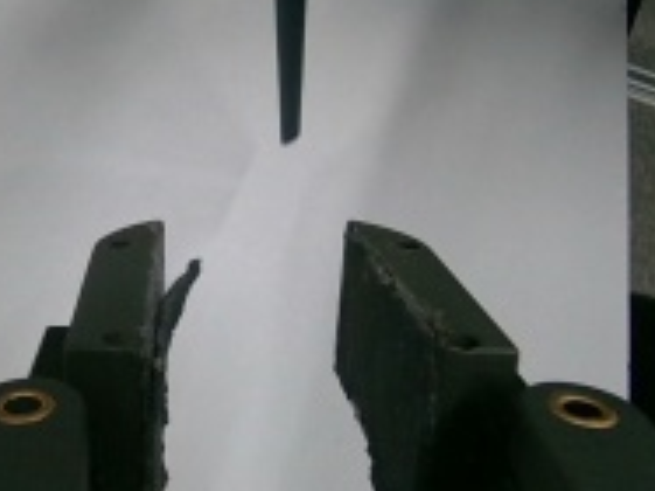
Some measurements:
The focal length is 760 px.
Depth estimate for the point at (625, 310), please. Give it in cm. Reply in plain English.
The z-distance from the camera to the point at (625, 310) is 24.4 cm.
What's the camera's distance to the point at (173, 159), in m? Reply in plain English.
The point at (173, 159) appears at a camera distance of 0.227 m.
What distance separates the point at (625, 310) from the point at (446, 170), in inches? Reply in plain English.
The real-world distance between the point at (625, 310) and the point at (446, 170) is approximately 2.6 in.
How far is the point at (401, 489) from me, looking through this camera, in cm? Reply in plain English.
The point at (401, 489) appears at a camera distance of 8.5 cm.
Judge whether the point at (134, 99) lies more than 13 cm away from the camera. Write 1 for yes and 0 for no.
1
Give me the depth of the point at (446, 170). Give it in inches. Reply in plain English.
The range from the camera to the point at (446, 170) is 10.1 in.
